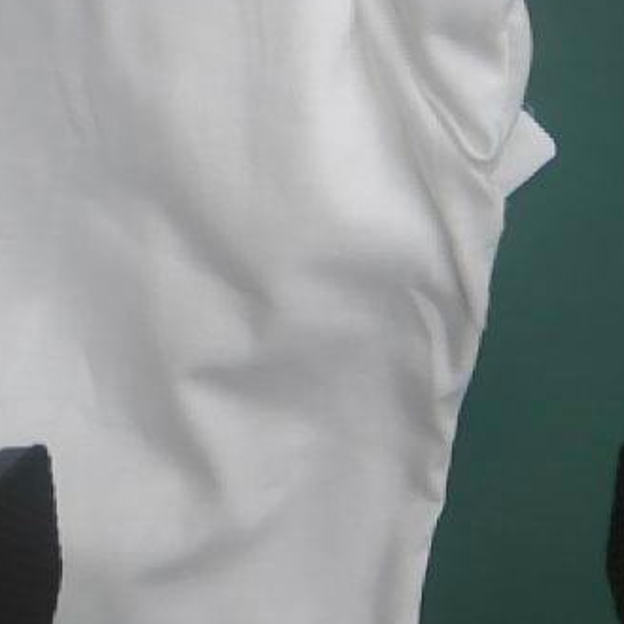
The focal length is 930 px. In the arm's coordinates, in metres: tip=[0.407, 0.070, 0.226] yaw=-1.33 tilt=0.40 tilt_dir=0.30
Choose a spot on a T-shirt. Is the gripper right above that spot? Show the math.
T-shirt: pixel (93, 235)
Going straight down, the gripper lands at: (331, 396)
Error right in the image: about -0.068 m
Error up in the image: about 0.045 m
Image right, in the arm's axes = (cos(yaw), sin(yaw)) = (cos(-1.33), sin(-1.33)) = (0.238, -0.971)
Image up, in the arm's axes = (-sin(yaw), cos(yaw)) = (0.971, 0.238)
Move = error right * image right + error up * image up = -0.068 * (0.238, -0.971) + 0.045 * (0.971, 0.238) = (0.028, 0.077) m
Goal = tip + move = (0.407, 0.070) + (0.028, 0.077) = (0.435, 0.147) m
Length of the move = sqrt(0.028^2 + 0.077^2) = 0.082 m
Lined up (within 0.02 m)? 0.082 >= 0.02, so no
